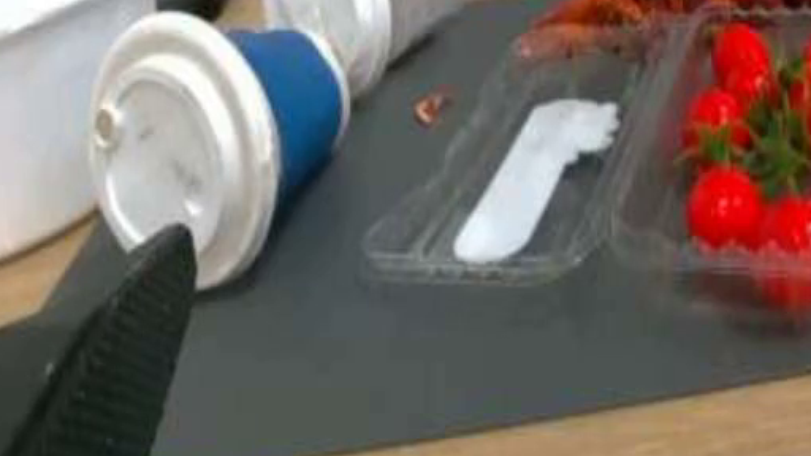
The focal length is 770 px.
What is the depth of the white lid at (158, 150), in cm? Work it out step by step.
Physical span: about 8.2 cm
Endpoints: (89, 150), (277, 150)
Span in the image = 277 - 89 = 188 px
Distance from the camera = focal length * physical span / span in the image = 770 * 8.2 / 188 = 33.6 cm
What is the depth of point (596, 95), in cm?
40.8
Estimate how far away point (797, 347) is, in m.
0.249
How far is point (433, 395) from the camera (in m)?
0.263
